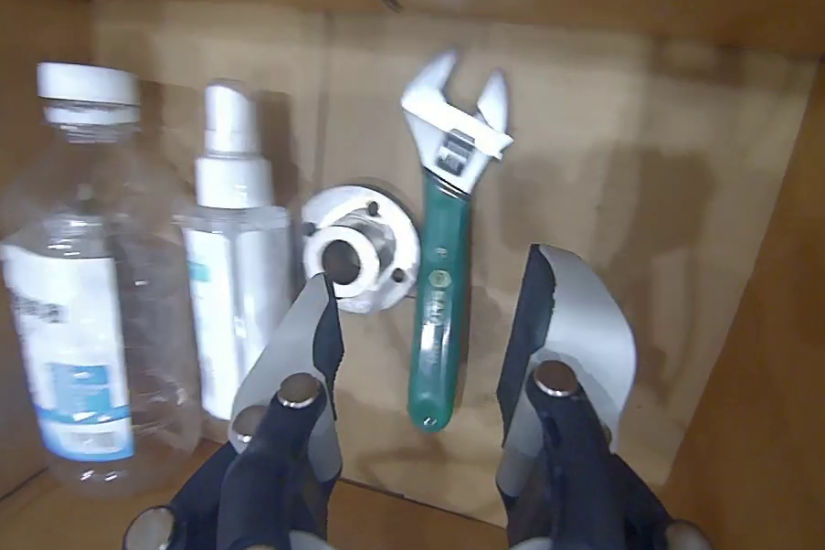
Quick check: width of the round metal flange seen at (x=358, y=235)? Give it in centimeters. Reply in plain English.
The real width of the round metal flange seen at (x=358, y=235) is roughly 4.7 centimeters.
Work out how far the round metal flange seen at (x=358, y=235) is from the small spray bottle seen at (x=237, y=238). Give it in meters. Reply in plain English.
The distance separating the round metal flange seen at (x=358, y=235) and the small spray bottle seen at (x=237, y=238) is roughly 0.045 meters.
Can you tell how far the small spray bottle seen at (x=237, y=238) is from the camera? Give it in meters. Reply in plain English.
In camera coordinates, the small spray bottle seen at (x=237, y=238) has a depth of 0.165 meters.
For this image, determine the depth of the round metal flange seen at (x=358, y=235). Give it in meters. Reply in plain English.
From where the picture was taken, the round metal flange seen at (x=358, y=235) is about 0.170 meters away.
